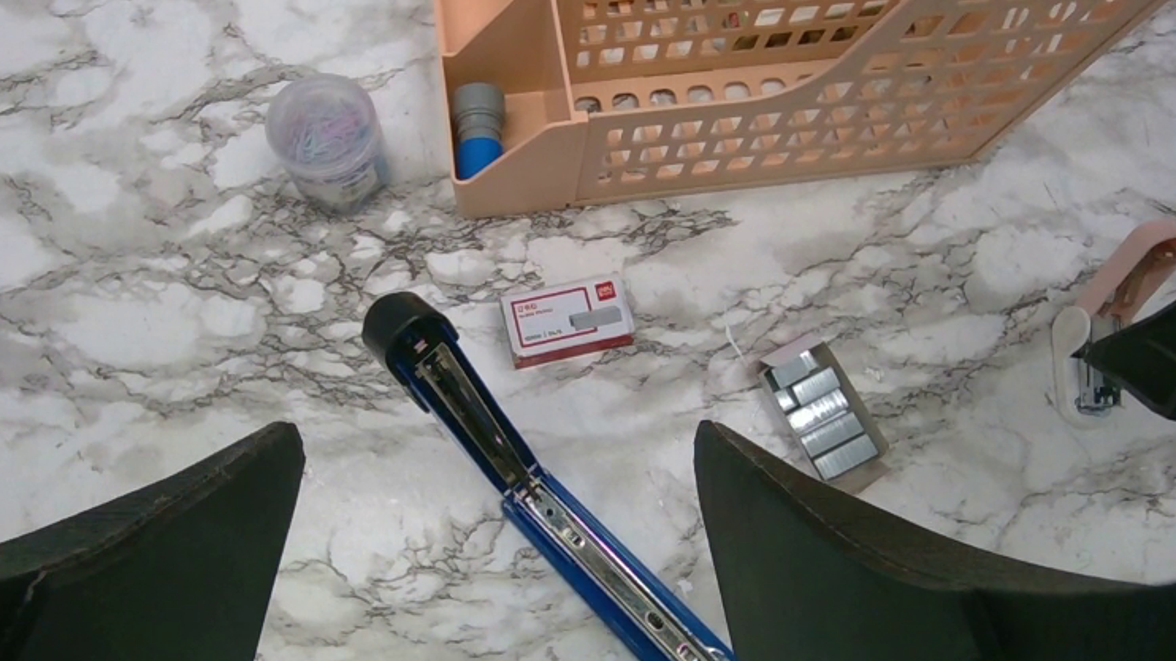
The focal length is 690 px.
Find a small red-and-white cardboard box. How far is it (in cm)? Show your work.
Position in the image: (566, 319)
Opposite edges: (508, 332), (628, 306)
Span in pixels = sqrt((628 - 508)**2 + (332 - 306)**2) = 123 px
Physical span ~ 6.7 cm
Depth = focal length * physical span / span in pixels = 690 * 6.7 / 123 = 37.6 cm
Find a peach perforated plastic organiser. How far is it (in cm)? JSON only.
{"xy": [748, 73], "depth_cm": 43.0}
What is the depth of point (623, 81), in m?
0.426
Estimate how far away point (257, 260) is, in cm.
39.9
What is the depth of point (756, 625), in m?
0.109
